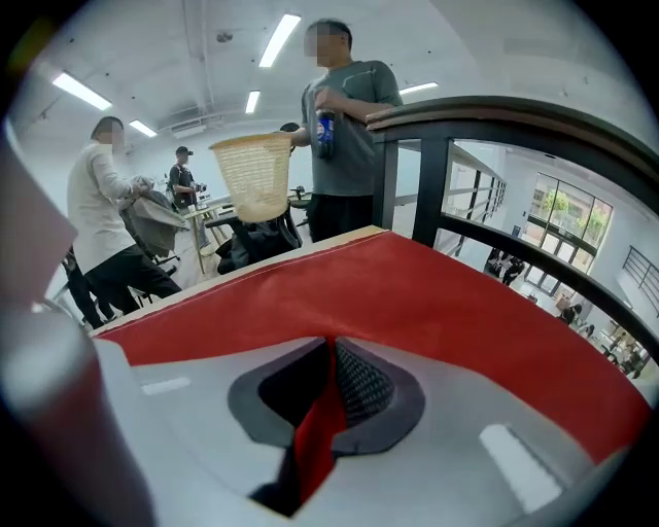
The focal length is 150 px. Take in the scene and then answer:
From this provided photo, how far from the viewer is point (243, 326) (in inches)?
5.15

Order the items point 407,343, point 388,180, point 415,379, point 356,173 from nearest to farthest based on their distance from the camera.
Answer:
point 415,379 → point 407,343 → point 388,180 → point 356,173

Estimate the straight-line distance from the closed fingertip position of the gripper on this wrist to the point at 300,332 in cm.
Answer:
2.9

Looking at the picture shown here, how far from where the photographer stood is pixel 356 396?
7.4 centimetres

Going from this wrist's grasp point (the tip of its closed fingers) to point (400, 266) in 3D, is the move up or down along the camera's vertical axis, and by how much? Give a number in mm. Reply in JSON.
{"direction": "up", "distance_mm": 48}

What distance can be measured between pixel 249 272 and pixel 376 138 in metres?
0.42

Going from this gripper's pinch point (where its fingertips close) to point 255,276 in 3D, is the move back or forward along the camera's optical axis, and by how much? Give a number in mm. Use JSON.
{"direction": "forward", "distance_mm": 86}

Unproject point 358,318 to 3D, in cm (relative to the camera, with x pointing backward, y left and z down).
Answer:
(-13.3, -2.4, 5.0)

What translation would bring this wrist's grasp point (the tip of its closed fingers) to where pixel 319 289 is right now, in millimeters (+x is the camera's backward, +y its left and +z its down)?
(-49, 5, -25)

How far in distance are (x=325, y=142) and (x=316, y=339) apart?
631 mm

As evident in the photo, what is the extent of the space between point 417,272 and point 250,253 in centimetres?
85.0

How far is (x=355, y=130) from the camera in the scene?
1.569 feet

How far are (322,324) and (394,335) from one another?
62mm

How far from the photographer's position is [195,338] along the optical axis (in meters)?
0.12

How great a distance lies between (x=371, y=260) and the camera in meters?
0.20

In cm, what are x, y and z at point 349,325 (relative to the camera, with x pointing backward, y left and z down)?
(-12.6, -1.5, 5.4)

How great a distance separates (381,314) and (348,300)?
3.4cm

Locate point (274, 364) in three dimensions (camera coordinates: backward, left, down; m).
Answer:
(-0.066, 0.028, 0.051)

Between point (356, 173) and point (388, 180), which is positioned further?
point (356, 173)

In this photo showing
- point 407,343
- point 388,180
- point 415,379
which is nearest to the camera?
point 415,379

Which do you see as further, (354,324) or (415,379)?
(354,324)

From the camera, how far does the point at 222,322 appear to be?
0.444 ft

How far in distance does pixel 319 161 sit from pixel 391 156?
0.33 metres

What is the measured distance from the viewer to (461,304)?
0.14 metres

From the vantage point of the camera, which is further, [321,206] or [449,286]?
[321,206]

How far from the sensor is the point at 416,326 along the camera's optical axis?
0.12 metres

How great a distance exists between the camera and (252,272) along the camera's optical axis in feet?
0.66
